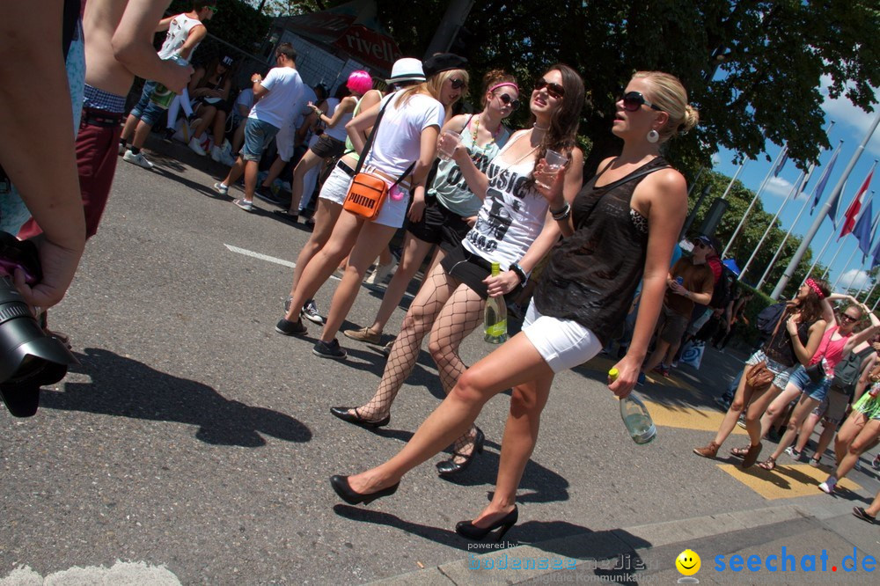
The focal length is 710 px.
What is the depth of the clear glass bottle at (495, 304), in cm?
323.4
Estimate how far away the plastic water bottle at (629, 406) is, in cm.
297.3
